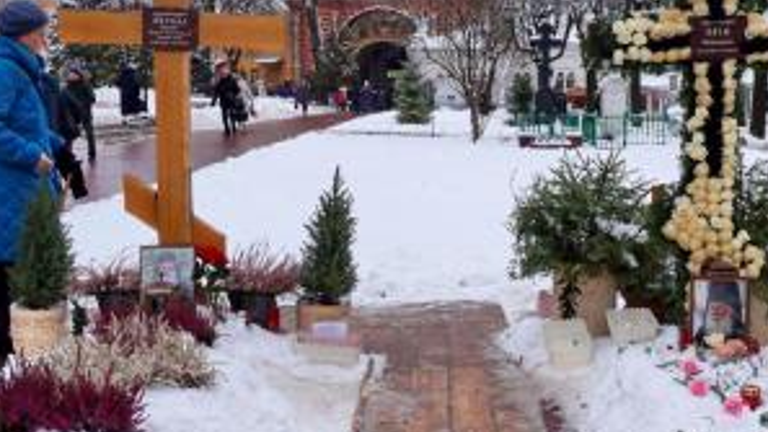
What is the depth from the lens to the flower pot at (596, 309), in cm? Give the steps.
Edges: (603, 272), (592, 336)
Real size parallel to the image plane ≈ 37.9 cm
Size in the image = sqrt((603 - 592)^2 + (336 - 272)^2) = 65 px
Focal length ≈ 1100 px
Distance from the camera = focal length * real size / size in the image = 1100 * 37.9 / 65 = 641.4 cm
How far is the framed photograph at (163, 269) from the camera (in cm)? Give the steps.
Edges: (138, 271), (194, 271)
Real size parallel to the image plane ≈ 30.8 cm
Size in the image = 194 - 138 = 56 px
Distance from the camera = focal length * real size / size in the image = 1100 * 30.8 / 56 = 605.0 cm
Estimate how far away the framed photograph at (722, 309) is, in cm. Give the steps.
Edges: (718, 276), (718, 341)
Real size parallel to the image plane ≈ 35.4 cm
Size in the image = 341 - 276 = 65 px
Distance from the camera = focal length * real size / size in the image = 1100 * 35.4 / 65 = 599.1 cm
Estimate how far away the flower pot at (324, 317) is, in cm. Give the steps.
Edges: (296, 317), (349, 317)
Real size parallel to the image plane ≈ 29.4 cm
Size in the image = 349 - 296 = 53 px
Distance from the camera = focal length * real size / size in the image = 1100 * 29.4 / 53 = 610.2 cm
